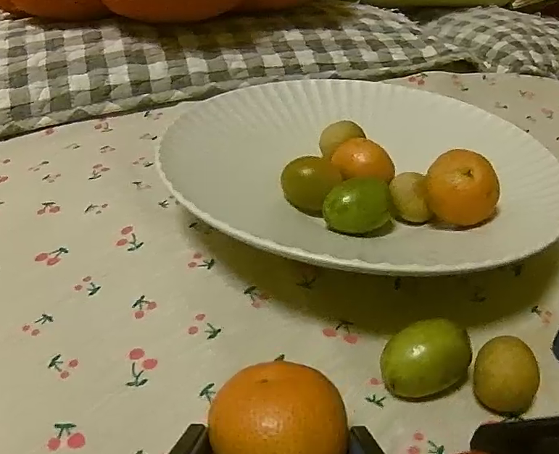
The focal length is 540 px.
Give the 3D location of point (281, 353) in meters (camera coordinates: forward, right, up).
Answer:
(0.202, 0.001, -0.048)

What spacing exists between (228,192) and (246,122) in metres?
0.076

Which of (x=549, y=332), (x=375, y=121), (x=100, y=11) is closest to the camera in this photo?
(x=549, y=332)

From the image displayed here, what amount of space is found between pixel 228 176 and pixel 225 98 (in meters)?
0.074

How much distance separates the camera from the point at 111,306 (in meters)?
0.224

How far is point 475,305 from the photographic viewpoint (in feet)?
0.751

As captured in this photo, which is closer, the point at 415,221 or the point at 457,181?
the point at 457,181

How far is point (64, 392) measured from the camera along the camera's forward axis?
183 millimetres

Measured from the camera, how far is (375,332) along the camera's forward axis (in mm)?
214

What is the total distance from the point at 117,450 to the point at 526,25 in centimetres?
63.5

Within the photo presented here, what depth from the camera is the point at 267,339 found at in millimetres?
208

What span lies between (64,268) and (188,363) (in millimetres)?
91

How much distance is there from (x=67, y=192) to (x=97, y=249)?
0.063 meters

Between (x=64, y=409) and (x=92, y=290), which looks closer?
(x=64, y=409)

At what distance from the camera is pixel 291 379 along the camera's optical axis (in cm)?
14.1

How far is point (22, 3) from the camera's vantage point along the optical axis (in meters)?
0.401

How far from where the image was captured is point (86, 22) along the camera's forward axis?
1.408ft

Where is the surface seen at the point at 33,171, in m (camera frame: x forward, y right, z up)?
(0.333, -0.162, 0.041)

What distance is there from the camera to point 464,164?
0.240 m

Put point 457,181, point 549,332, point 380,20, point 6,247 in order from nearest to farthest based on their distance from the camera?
point 549,332, point 457,181, point 6,247, point 380,20

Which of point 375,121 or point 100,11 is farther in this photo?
point 100,11

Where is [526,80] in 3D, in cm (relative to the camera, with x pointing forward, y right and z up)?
(48.4, 24.2, 15.2)
